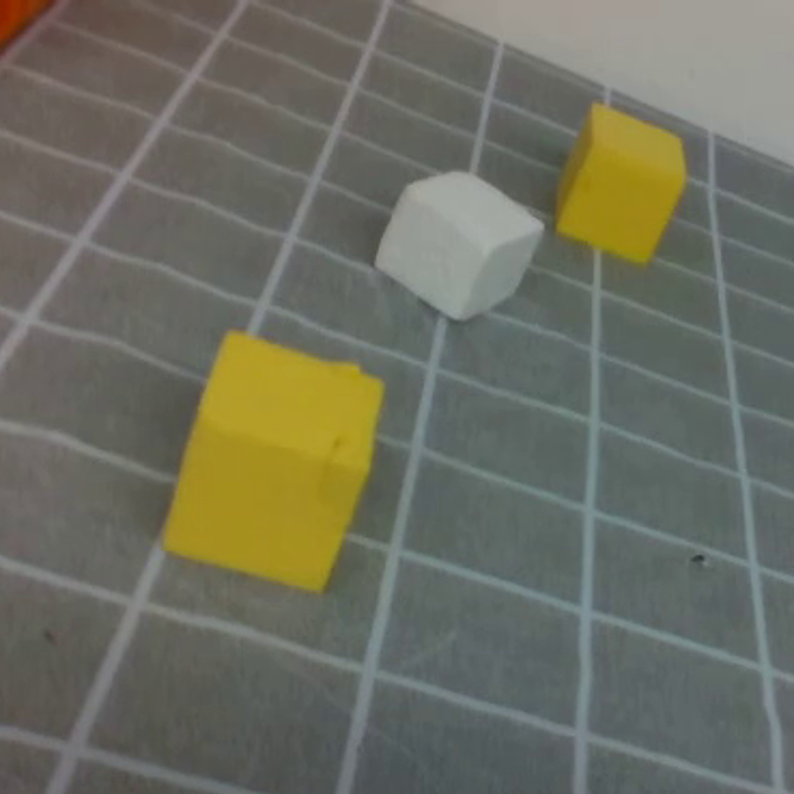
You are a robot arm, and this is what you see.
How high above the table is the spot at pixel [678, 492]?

Its height is 0 millimetres.

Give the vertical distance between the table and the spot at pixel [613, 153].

Its height is 32 millimetres.

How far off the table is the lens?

The camera is at 195 millimetres.

